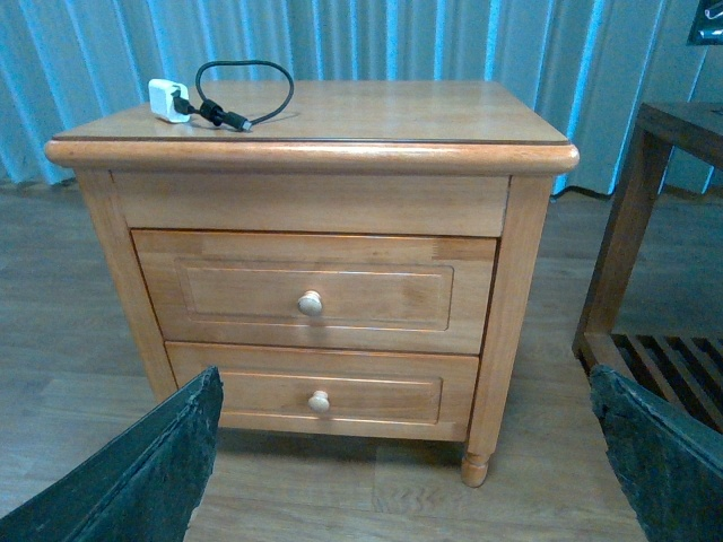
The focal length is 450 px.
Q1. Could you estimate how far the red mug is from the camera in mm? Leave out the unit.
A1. not found

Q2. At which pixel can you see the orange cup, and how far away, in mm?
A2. not in view

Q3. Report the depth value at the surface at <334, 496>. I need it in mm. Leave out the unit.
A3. 645

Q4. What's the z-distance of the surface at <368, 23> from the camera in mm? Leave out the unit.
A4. 1421

